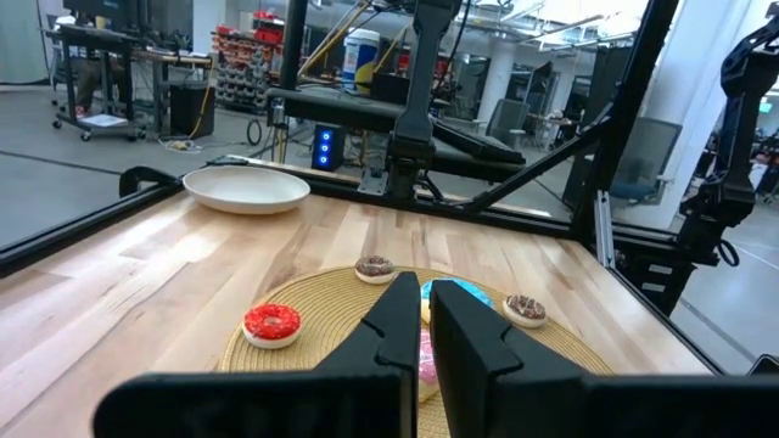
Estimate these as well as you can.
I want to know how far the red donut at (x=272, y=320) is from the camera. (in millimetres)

Approximately 335 millimetres.

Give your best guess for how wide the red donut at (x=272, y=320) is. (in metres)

Approximately 0.046 metres.

